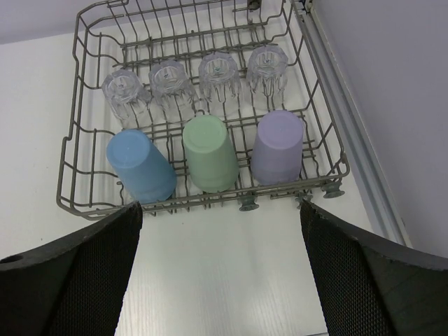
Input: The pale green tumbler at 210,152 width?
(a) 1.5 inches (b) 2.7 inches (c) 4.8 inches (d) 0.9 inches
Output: (b) 2.7 inches
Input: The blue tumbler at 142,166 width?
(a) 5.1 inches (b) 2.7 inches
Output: (b) 2.7 inches
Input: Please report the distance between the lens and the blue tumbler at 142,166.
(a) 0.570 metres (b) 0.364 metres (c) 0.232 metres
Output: (b) 0.364 metres
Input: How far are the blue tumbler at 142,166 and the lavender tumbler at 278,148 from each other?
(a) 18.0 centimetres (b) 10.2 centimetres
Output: (a) 18.0 centimetres
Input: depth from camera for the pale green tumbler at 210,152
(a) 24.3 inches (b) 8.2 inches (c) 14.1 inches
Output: (c) 14.1 inches
